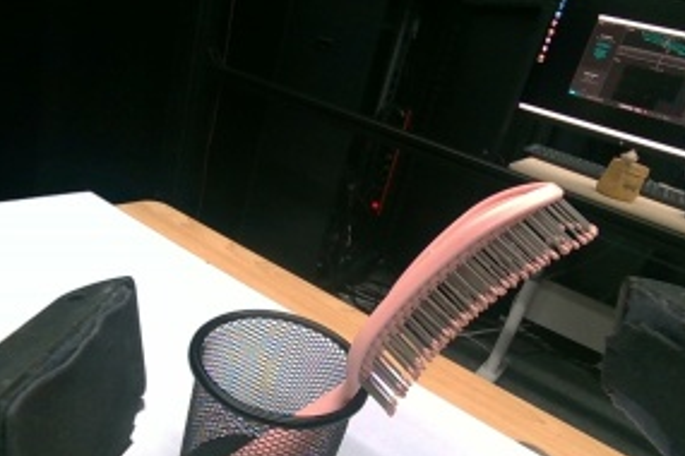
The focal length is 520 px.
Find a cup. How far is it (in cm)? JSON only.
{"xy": [258, 450], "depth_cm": 23.2}
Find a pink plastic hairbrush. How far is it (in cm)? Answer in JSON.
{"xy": [520, 229], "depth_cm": 19.2}
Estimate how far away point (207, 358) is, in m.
0.265
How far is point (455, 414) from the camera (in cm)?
41.7
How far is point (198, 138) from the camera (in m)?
1.456
